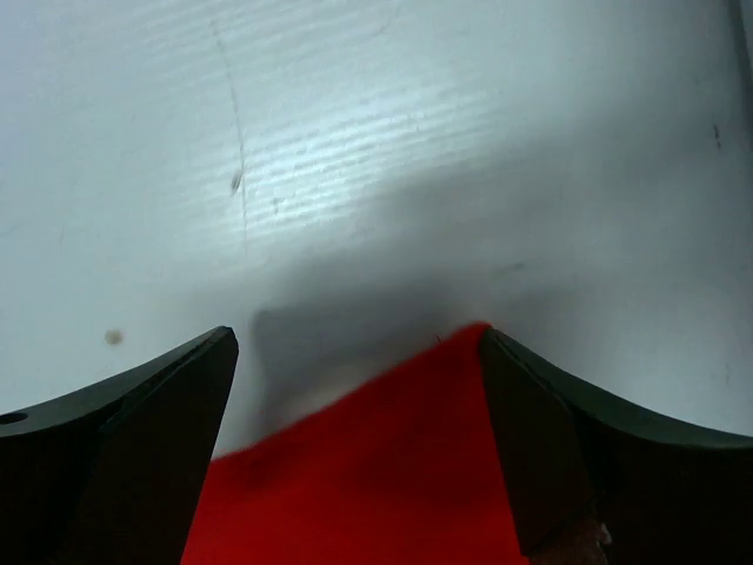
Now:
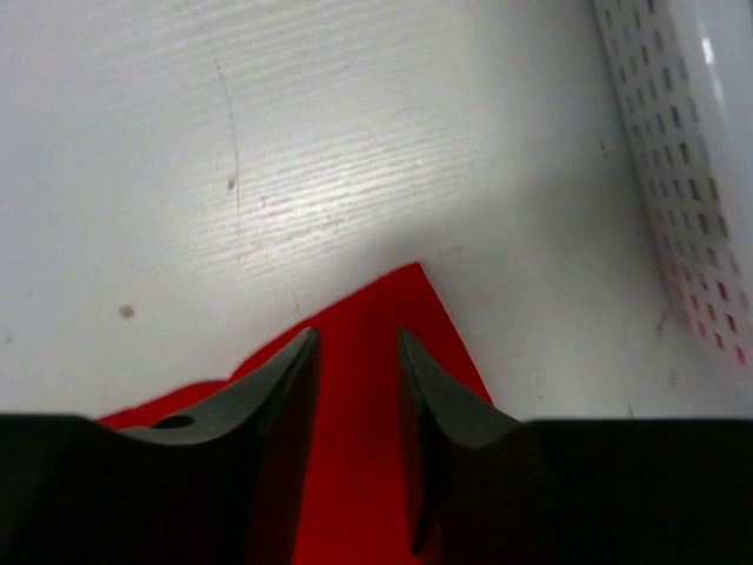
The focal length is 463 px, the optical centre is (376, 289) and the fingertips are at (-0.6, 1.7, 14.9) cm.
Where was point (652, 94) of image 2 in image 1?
out of view
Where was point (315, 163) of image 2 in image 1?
[340, 156]
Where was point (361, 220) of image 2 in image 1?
[398, 230]
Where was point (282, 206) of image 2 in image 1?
[300, 211]
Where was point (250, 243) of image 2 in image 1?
[259, 257]
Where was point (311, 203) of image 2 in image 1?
[335, 207]
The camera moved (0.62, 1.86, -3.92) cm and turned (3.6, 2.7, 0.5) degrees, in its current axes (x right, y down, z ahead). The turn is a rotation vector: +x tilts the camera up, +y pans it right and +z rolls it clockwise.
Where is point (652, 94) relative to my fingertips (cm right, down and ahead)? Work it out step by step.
Same point in image 1: out of view, so can't triangulate
Depth by eye ~ 14.3 cm
Right of the camera = (x - centre x) * depth / focal length = (652 - 376) * 14.3 / 463 = 8.5 cm
Down from the camera = (y - centre y) * depth / focal length = (94 - 289) * 14.3 / 463 = -6.0 cm
From the fingertips = (right, down, depth) - fingertips = (8.5, -6.0, 14.3) - (-0.6, 1.7, 14.9) = (9.1, -7.7, -0.6) cm
Between the fingers? no
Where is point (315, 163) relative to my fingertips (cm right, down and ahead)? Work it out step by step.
Same point in image 1: (340, 156)
Lens distortion: small
Without the rotation = (340, 156) rotated by (-3.6, -2.7, -0.5) degrees = (318, 187)
Shift in y = 187 - 163 = 24 px
Pixels from centre = 187 - 289 = -102 px
Depth = (focal length * move down - pixels from centre * move ahead) / shift = (463 * 1.86 - (-102) * (-3.92)) / 24 = (861.18 - 399.84) / 24 = 461.34 / 24 = 19.2 cm
Right of the camera = (x - centre x) * depth / focal length = (315 - 376) * 19.2 / 463 = -2.5 cm
Down from the camera = (y - centre y) * depth / focal length = (163 - 289) * 19.2 / 463 = -5.2 cm
From the fingertips = (right, down, depth) - fingertips = (-2.5, -5.2, 19.2) - (-0.6, 1.7, 14.9) = (-1.9, -6.9, 4.3) cm
Between the fingers? no
